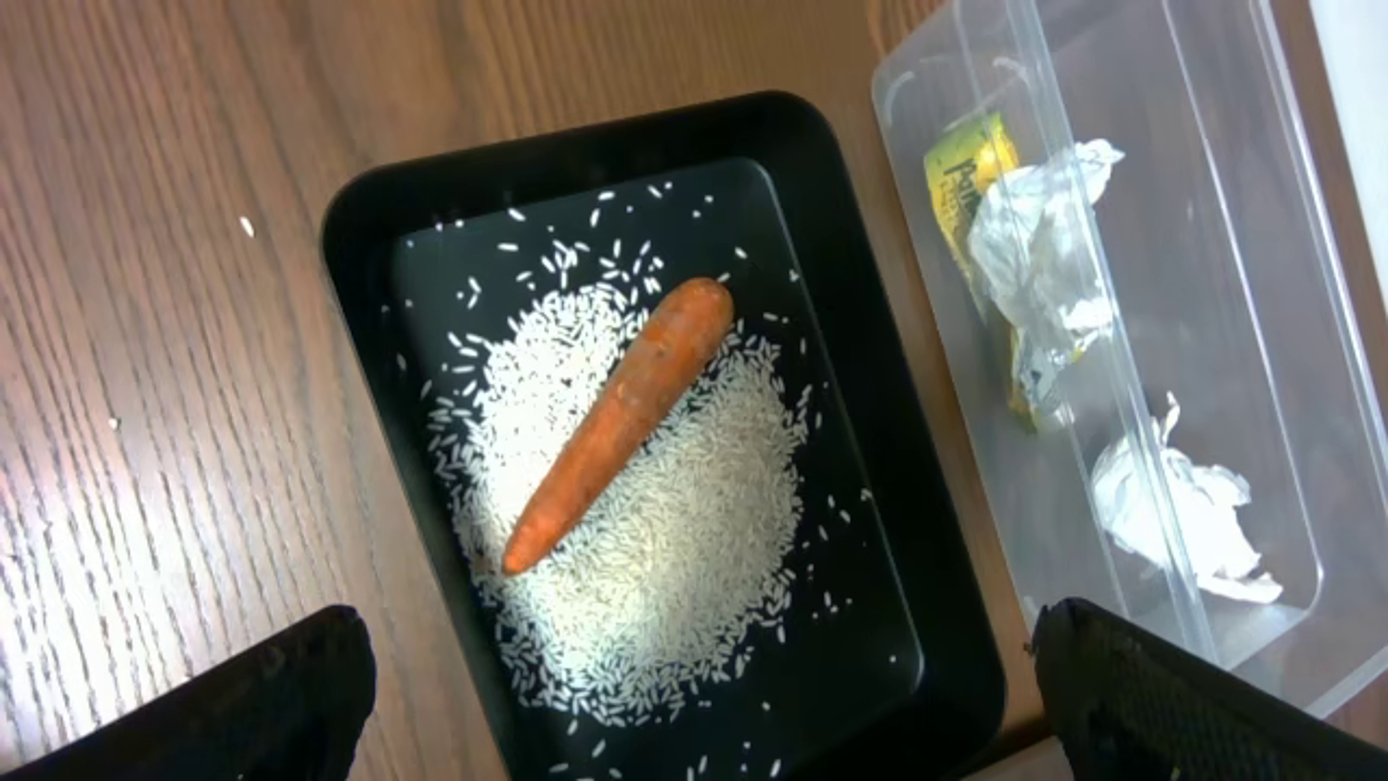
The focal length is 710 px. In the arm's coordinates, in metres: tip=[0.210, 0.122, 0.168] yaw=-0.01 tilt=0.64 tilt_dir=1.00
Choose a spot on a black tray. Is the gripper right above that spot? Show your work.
Black tray: pixel (879, 682)
Going straight down, the gripper lands at: (524, 521)
Error right in the image ~ 0.156 m
Error up in the image ~ -0.075 m
Image right, in the arm's axes = (cos(yaw), sin(yaw)) = (cos(-0.01), sin(-0.01)) = (1.000, -0.010)
Image up, in the arm's axes = (-sin(yaw), cos(yaw)) = (0.010, 1.000)
Move = error right * image right + error up * image up = 0.156 * (1.000, -0.010) + (-0.075) * (0.010, 1.000) = (0.155, -0.077) m
New position = tip + move = (0.210, 0.122) + (0.155, -0.077) = (0.365, 0.045) m
Distance to move = sqrt(0.155**2 + (-0.077)**2) = 0.173 m
Lined up (within 0.02 m)? 0.173 >= 0.02, so no
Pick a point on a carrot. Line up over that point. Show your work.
Carrot: pixel (677, 343)
Going straight down, the gripper lands at: (524, 521)
Error right in the image ~ 0.051 m
Error up in the image ~ 0.064 m
Image right, in the arm's axes = (cos(yaw), sin(yaw)) = (cos(-0.01), sin(-0.01)) = (1.000, -0.010)
Image up, in the arm's axes = (-sin(yaw), cos(yaw)) = (0.010, 1.000)
Move = error right * image right + error up * image up = 0.051 * (1.000, -0.010) + 0.064 * (0.010, 1.000) = (0.052, 0.063) m
New position = tip + move = (0.210, 0.122) + (0.052, 0.063) = (0.262, 0.185) m
Distance to move = sqrt(0.052**2 + 0.063**2) = 0.082 m
Lined up to begin with (within 0.02 m)? 0.082 >= 0.02, so no
